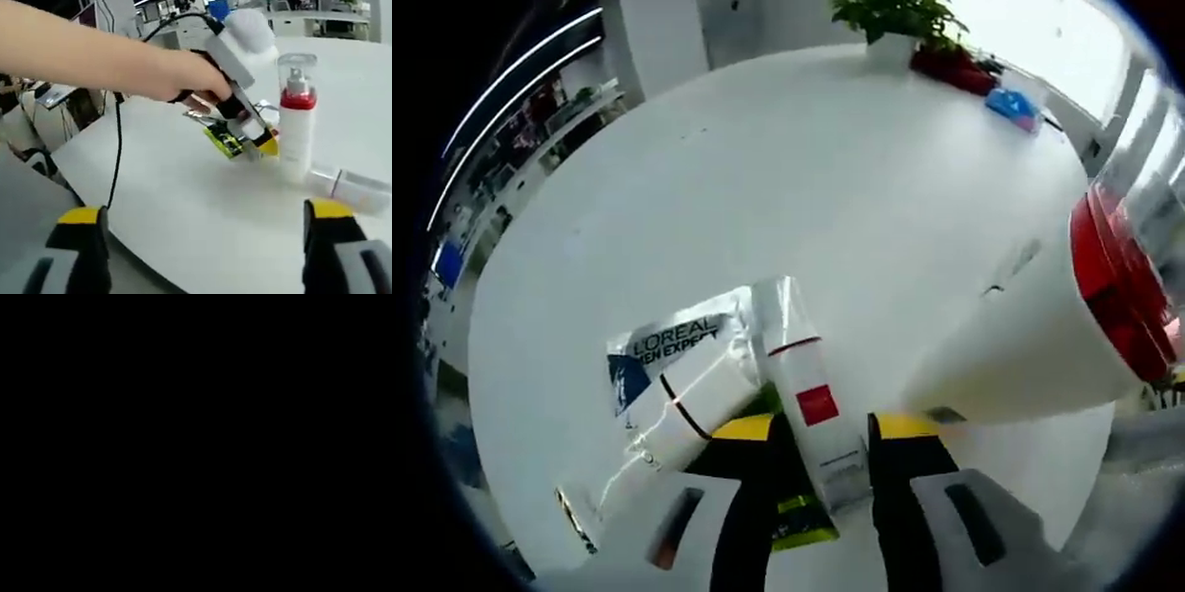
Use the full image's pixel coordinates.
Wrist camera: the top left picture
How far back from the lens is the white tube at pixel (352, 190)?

0.182 m or so.

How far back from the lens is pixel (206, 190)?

0.283 m or so.

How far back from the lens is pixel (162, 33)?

3.159 m or so.

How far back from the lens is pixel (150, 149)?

0.398 m or so.

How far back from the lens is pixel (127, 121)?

0.530 m or so.

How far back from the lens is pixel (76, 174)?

0.387 m or so.

